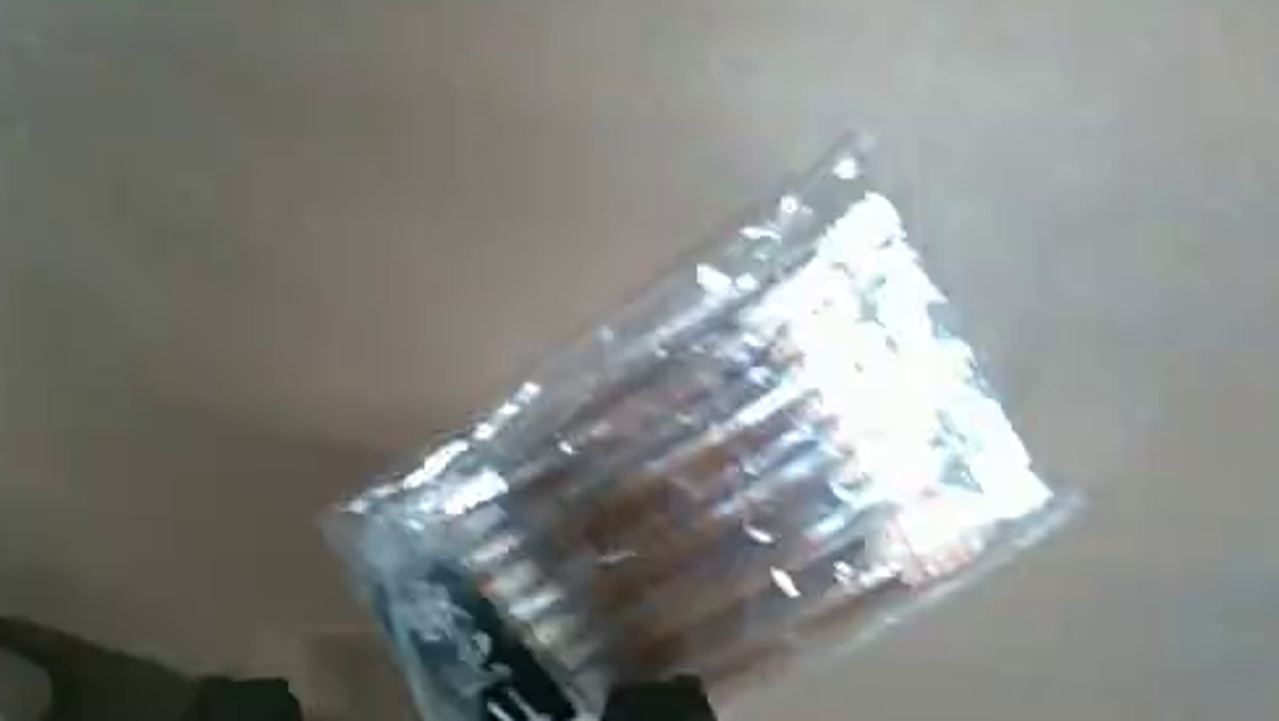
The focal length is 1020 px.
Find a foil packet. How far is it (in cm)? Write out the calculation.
Position in the image: (766, 460)
Edges: (403, 671), (957, 331)
Apparent span = √((957 − 403)² + (671 − 331)²) = 650 px
True span ≈ 10.9 cm
Depth = focal length × true span / apparent span = 1020 × 10.9 / 650 = 17.1 cm
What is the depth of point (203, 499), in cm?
17.1
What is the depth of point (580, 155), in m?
0.153
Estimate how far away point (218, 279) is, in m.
0.159
